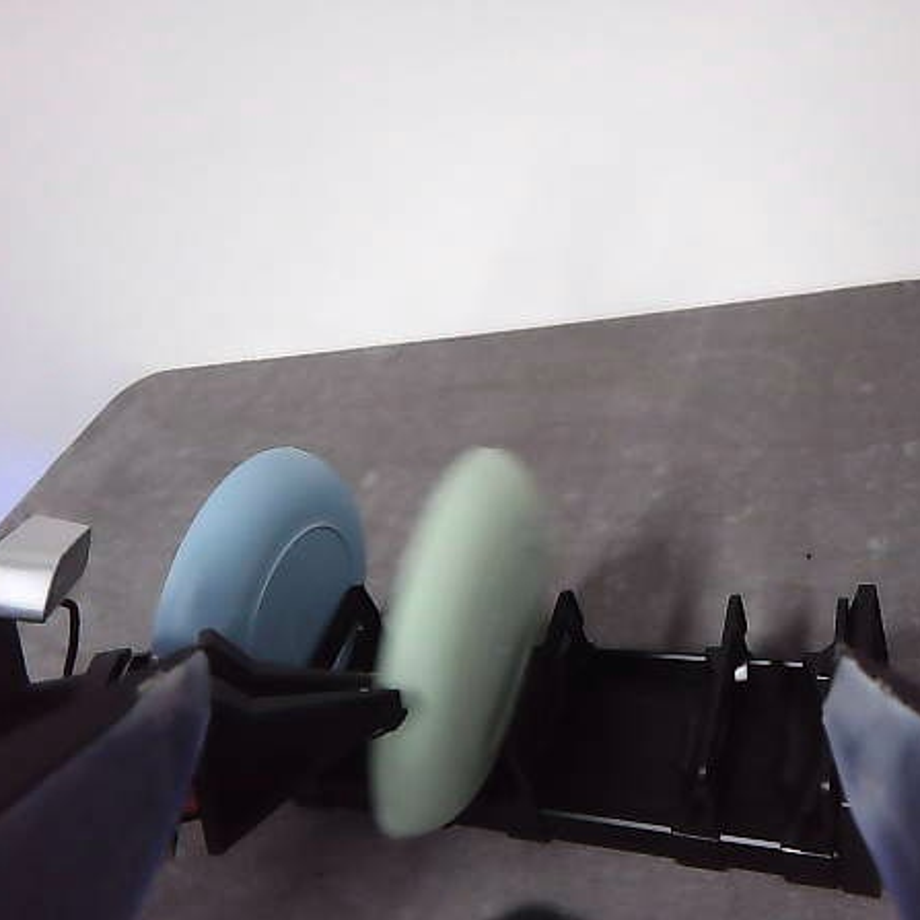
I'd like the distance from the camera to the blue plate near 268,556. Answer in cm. 48.5 centimetres
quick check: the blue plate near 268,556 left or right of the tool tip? Left
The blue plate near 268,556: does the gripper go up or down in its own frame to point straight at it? Down
